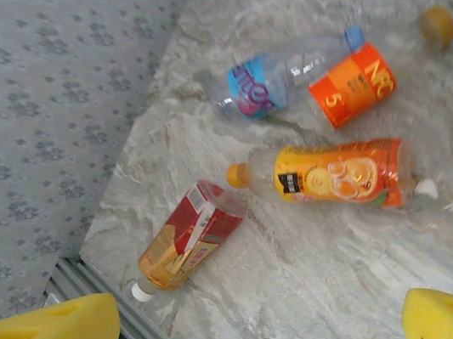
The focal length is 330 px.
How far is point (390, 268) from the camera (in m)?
0.318
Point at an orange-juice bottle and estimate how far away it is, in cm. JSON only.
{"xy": [341, 172], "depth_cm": 30.7}
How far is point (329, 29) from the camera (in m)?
0.436
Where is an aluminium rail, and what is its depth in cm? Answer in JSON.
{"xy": [140, 324], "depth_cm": 48.4}
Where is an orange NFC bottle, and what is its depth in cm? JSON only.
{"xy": [353, 85], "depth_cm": 32.9}
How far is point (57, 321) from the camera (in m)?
0.073
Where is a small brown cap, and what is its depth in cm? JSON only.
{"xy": [436, 25], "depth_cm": 31.8}
